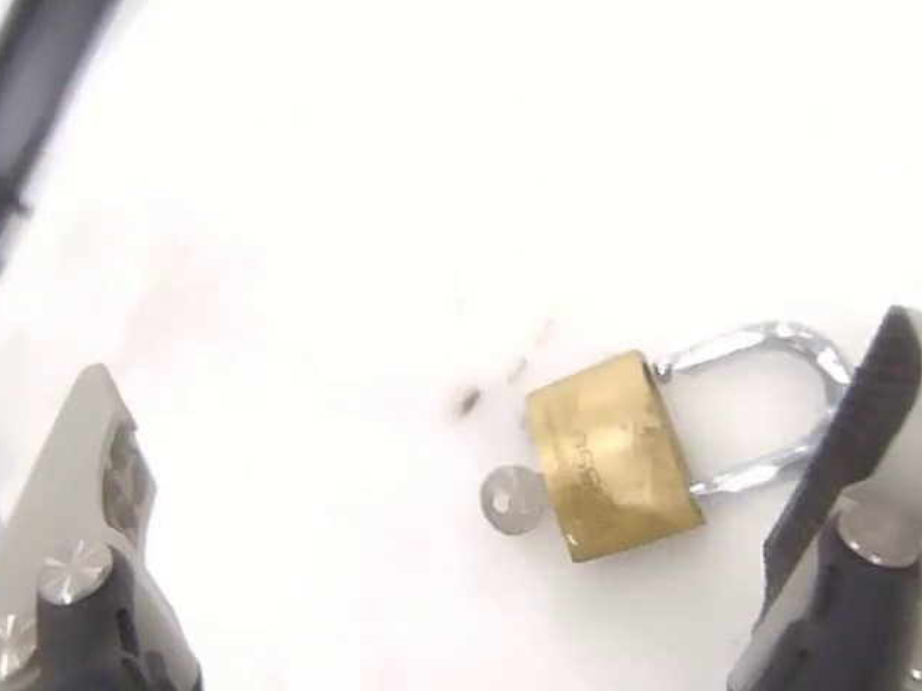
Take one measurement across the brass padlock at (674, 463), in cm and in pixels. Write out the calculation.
Actual span ≈ 4.5 cm
Endpoints: (636, 352), (696, 526)
Span in pixels = √((696 − 636)² + (526 − 352)²) = 184 px
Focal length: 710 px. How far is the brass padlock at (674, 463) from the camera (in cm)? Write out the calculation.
Distance = focal length × actual span ÷ span in pixels = 710 × 4.5 ÷ 184 = 17.4 cm
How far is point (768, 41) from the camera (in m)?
0.20
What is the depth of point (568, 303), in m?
0.21
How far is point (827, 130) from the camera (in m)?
0.18
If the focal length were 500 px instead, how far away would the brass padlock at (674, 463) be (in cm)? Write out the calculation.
Distance = focal length × actual span ÷ span in pixels = 500 × 4.5 ÷ 184 = 12.2 cm
